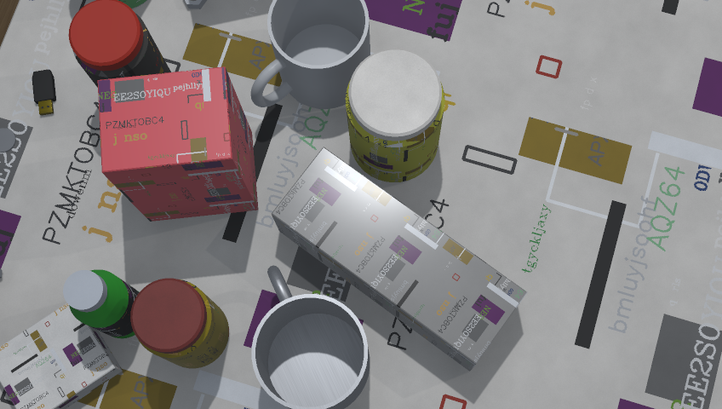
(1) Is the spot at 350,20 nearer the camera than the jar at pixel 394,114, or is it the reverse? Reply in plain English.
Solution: Should be the jar at pixel 394,114.
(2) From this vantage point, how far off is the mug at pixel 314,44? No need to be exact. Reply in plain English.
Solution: 969 mm or so.
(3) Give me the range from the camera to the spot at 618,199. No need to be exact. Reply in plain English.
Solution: 932 mm.
